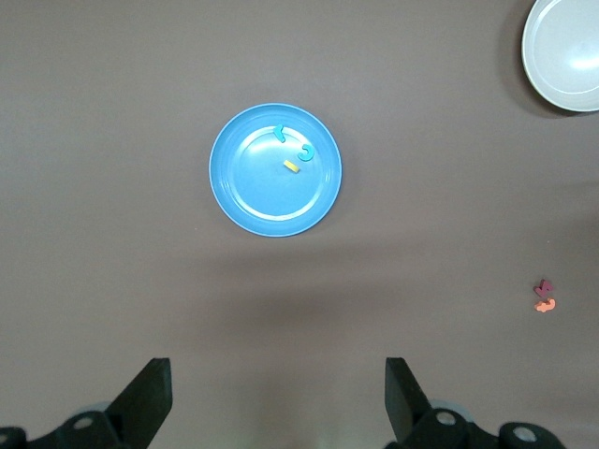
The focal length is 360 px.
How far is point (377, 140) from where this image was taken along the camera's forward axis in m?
0.554

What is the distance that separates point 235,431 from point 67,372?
31.0 cm

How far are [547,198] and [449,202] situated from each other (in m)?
0.154

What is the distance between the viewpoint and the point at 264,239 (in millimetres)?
582

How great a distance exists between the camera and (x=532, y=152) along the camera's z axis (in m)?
0.555

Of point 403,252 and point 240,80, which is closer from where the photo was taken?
point 240,80

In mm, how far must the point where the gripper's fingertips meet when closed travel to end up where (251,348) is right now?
478

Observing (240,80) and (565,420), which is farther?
(565,420)

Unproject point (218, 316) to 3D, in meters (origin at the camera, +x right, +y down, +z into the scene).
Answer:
(-0.140, 0.147, 0.606)

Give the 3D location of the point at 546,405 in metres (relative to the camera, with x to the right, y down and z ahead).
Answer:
(0.427, 0.310, 0.631)

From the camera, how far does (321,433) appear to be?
643 millimetres

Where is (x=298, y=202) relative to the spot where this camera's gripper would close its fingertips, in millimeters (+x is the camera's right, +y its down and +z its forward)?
(4, -103, 400)

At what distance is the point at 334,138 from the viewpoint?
1.819ft

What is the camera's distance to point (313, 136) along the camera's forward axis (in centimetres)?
54.4

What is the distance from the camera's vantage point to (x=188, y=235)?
0.582 metres

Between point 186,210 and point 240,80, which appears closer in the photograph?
point 240,80

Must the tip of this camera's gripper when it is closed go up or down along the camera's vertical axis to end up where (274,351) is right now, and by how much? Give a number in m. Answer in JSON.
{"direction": "down", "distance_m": 0.146}

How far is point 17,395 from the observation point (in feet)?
2.082

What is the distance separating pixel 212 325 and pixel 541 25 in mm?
678

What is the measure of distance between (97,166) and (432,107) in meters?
0.525

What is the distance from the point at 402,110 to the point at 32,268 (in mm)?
648

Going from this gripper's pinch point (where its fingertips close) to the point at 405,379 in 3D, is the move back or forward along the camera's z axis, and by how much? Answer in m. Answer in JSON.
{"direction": "back", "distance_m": 0.036}

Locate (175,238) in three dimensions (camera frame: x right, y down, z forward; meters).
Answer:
(-0.204, 0.015, 0.583)

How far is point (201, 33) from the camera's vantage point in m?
0.528

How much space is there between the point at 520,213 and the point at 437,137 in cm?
18.2
